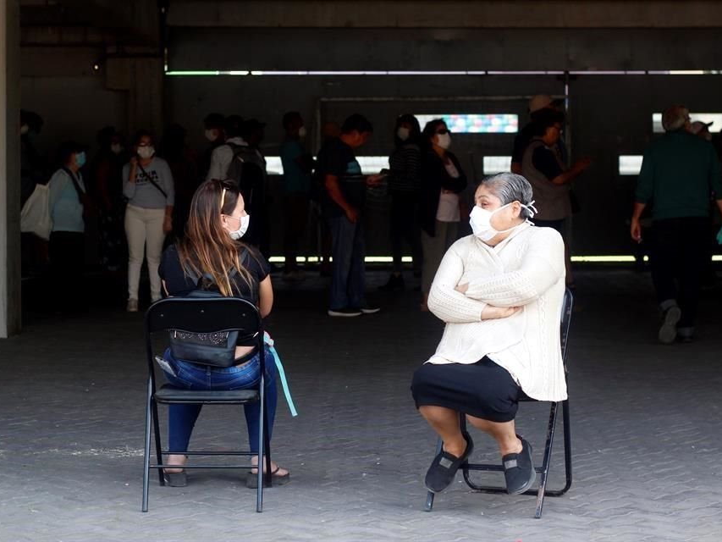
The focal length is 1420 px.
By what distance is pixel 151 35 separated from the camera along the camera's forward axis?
57.9ft

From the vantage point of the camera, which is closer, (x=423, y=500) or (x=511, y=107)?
(x=423, y=500)

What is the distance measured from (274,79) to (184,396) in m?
13.3

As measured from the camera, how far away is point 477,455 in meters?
6.71

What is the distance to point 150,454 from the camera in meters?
5.84

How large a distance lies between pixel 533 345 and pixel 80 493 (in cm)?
199

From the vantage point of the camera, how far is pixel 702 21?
18223 mm

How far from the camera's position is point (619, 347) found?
35.2 ft

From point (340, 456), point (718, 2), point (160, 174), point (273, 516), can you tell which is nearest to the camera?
point (273, 516)

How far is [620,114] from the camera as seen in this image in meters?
18.6

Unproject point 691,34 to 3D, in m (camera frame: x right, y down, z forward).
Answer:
(4.27, -3.06, 18.43)

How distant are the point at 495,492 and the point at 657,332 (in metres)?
6.04

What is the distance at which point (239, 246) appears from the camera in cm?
593

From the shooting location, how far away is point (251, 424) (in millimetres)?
6105

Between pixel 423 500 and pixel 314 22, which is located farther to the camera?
pixel 314 22

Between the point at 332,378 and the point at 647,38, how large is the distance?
10.7 metres

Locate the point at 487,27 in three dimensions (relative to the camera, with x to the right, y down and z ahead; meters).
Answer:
(1.64, -3.15, 18.42)

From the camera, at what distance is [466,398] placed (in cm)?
542

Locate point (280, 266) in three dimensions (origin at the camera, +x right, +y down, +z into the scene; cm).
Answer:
(-105, -6, 1859)

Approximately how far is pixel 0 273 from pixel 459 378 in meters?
6.50

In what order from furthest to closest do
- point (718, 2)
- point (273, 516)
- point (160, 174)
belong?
point (718, 2) → point (160, 174) → point (273, 516)

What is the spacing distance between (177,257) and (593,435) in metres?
2.49
